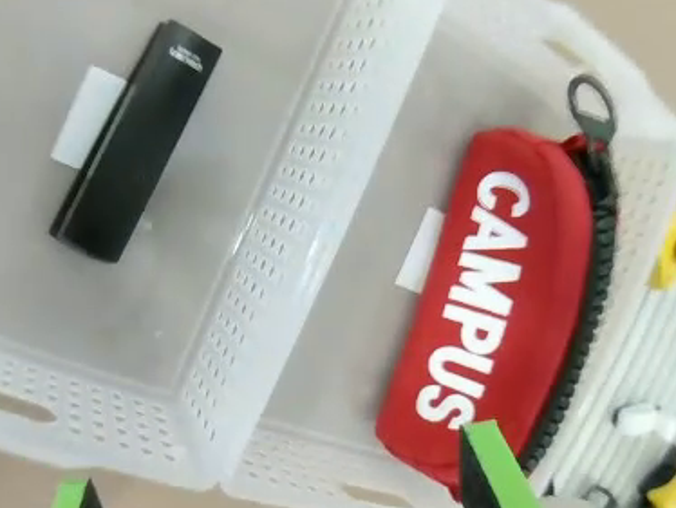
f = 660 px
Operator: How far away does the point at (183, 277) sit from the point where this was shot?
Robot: Approximately 13.4 in.
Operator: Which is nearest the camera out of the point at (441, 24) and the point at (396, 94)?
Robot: The point at (396, 94).
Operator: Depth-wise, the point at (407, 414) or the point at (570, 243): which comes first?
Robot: The point at (570, 243).
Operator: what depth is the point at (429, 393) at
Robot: Approximately 15.0 in.
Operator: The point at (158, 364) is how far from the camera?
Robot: Approximately 13.6 in.
